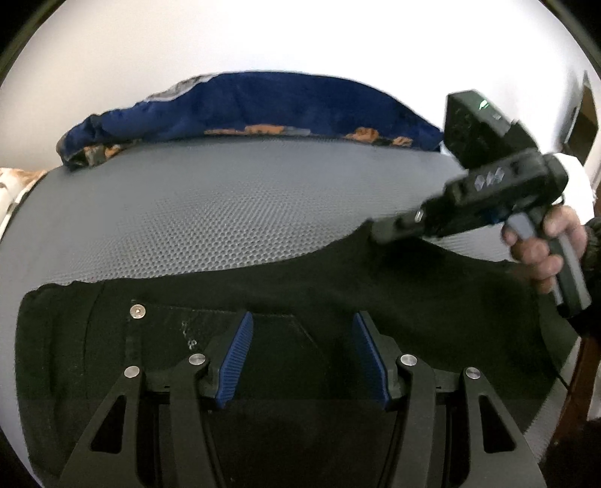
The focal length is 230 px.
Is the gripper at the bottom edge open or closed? It is open.
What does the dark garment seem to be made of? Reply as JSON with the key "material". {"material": "denim"}
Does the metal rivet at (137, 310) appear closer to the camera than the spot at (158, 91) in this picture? yes
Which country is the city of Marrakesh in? Marrakesh is in Morocco.
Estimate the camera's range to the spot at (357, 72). ~35.9 centimetres
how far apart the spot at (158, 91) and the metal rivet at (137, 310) ~41.8 centimetres
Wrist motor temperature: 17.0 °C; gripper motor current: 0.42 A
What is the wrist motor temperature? The wrist motor temperature is 17.0 °C.
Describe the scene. A dark piece of clothing is spread over a grey textured surface, with a rolled or bunched dark blue patterned cloth behind it against a white wall. On the right, a hand holds a black gripper-like tool that is pinching the clothing. Two black fingers with blue pads reach in from the bottom edge.
